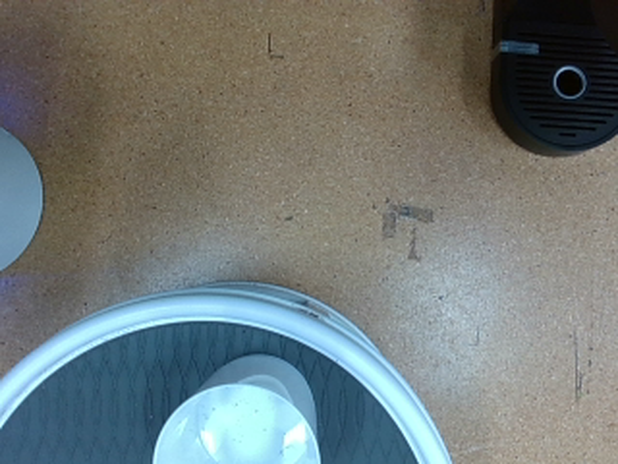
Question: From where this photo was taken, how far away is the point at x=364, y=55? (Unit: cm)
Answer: 53.0 cm

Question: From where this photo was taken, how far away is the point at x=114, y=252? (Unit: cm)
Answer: 51.8 cm

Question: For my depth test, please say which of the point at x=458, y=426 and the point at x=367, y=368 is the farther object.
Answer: the point at x=458, y=426

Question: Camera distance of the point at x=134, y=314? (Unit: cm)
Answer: 33.1 cm

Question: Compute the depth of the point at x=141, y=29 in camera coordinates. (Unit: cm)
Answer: 53.1 cm

